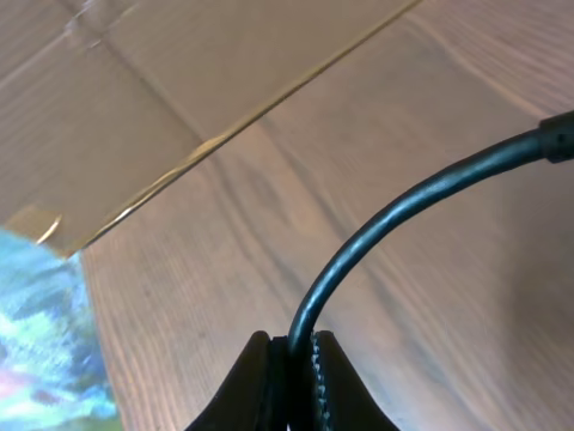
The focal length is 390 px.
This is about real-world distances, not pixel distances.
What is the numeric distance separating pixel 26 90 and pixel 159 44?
11.6cm

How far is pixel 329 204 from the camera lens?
36.4 centimetres

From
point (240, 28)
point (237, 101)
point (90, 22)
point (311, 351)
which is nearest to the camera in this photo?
point (311, 351)

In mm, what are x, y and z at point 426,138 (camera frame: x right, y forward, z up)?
(129, 357, 71)

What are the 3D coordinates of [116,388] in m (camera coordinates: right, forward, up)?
(-0.159, 0.364, -0.162)

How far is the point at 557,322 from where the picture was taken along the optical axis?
0.853 feet

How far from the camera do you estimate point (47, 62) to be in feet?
1.043

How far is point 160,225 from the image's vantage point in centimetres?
42.9

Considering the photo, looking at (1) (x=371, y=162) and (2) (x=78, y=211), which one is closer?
(1) (x=371, y=162)

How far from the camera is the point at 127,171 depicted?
424 millimetres

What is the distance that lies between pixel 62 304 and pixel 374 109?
444 mm

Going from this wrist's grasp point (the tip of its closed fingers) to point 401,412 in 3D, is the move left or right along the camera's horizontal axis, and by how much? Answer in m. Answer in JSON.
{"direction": "right", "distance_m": 0.080}

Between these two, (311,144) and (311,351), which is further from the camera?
(311,144)

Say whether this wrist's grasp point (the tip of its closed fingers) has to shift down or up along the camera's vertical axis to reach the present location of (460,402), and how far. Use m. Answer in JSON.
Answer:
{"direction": "down", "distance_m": 0.094}

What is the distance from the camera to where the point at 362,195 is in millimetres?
355

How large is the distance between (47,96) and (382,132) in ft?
0.992

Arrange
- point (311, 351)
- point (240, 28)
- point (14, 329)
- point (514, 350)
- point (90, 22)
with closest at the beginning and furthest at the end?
point (311, 351)
point (514, 350)
point (90, 22)
point (240, 28)
point (14, 329)

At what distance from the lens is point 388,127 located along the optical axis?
0.376 m

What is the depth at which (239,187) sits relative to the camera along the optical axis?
1.347 ft

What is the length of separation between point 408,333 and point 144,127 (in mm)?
314

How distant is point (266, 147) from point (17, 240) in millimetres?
287

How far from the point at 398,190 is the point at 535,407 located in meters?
0.187

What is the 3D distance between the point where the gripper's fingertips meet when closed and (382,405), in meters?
0.221

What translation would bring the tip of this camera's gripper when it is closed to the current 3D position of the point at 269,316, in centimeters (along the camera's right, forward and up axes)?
(-1.6, 24.3, -5.4)

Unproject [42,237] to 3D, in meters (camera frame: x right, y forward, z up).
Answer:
(-0.271, 0.434, -0.025)

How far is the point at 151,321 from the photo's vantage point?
1.250ft

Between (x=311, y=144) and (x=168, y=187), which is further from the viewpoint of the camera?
(x=168, y=187)
